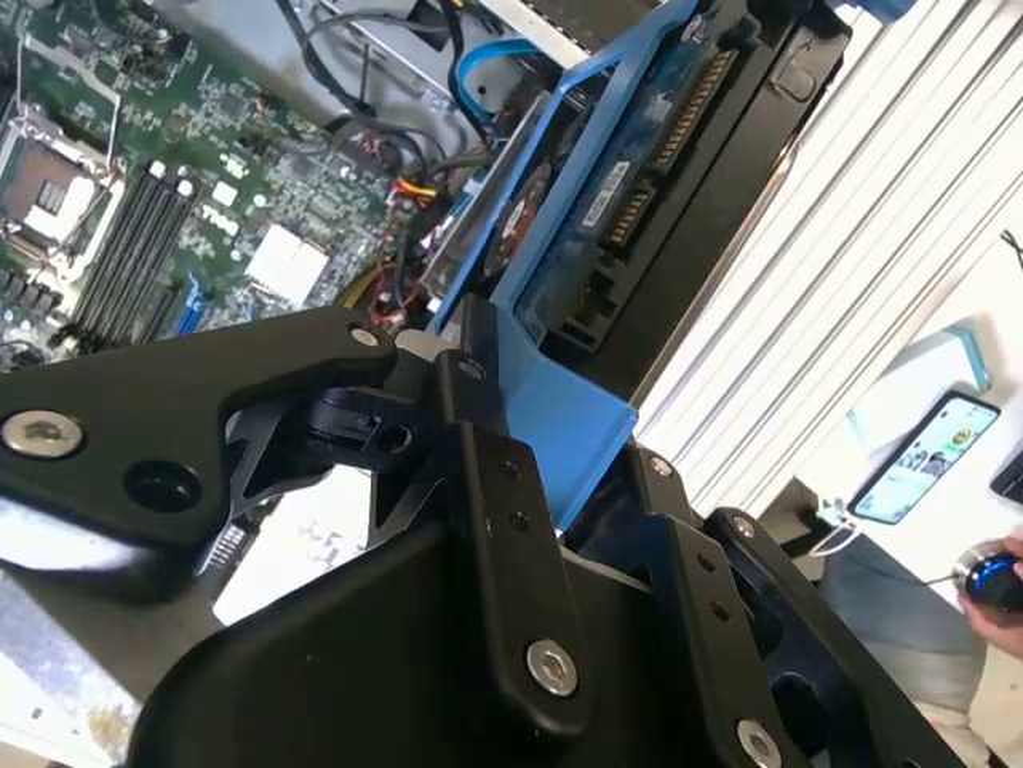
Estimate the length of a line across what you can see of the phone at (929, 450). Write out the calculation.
Actual span ≈ 16.1 cm
Opposite edges: (868, 519), (975, 401)
Span in the image = sqrt((975 - 868)^2 + (519 - 401)^2) = 159 px
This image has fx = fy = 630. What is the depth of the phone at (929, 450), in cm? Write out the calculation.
Depth = focal length * actual span / span in the image = 630 * 16.1 / 159 = 63.8 cm
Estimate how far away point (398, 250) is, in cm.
40.5
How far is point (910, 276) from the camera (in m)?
0.497
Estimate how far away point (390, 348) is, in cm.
10.8
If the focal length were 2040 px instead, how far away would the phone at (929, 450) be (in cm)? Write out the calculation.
Depth = focal length * actual span / span in the image = 2040 * 16.1 / 159 = 206.6 cm
